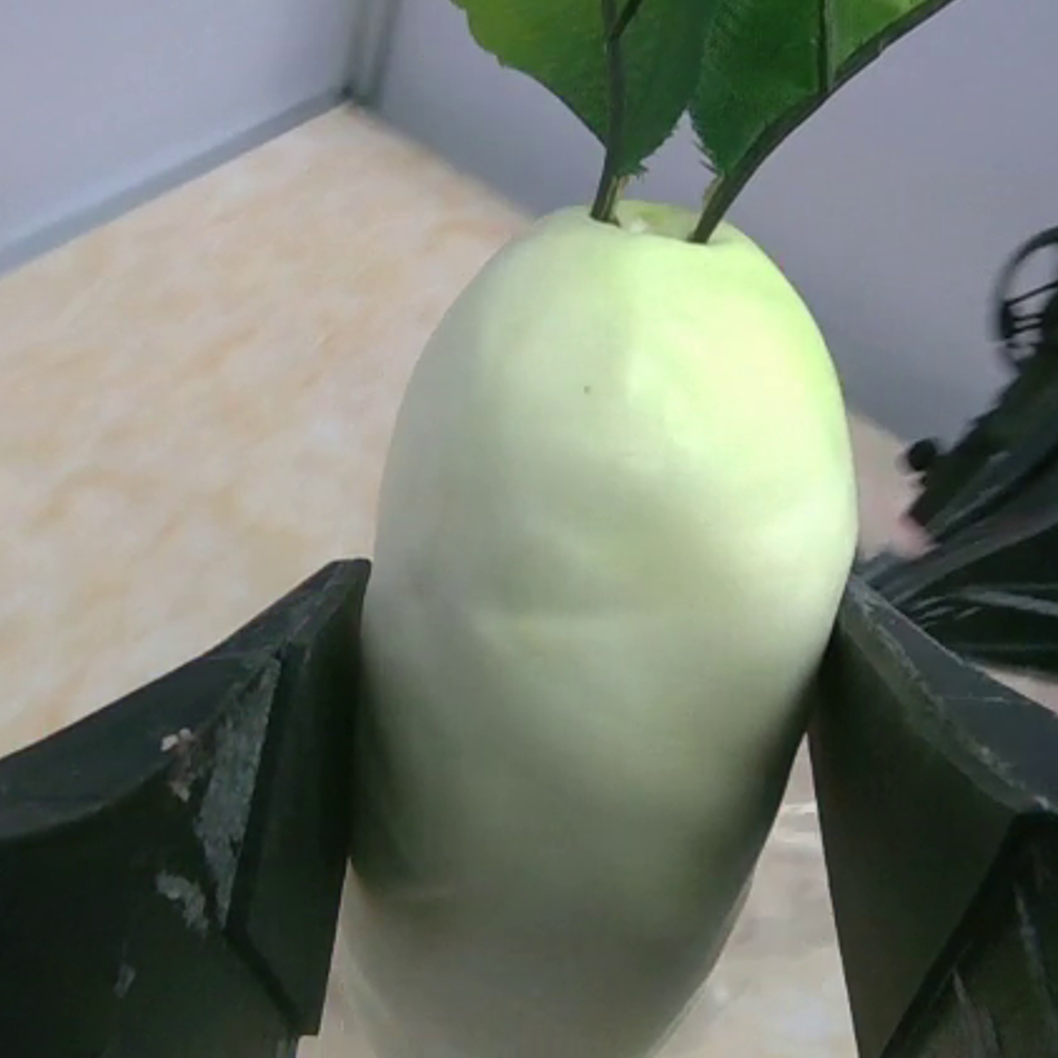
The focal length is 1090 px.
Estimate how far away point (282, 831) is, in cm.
10.4
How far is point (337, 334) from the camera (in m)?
0.721
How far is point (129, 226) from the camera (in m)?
0.731
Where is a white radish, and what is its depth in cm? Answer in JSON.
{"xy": [620, 495], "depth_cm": 10.3}
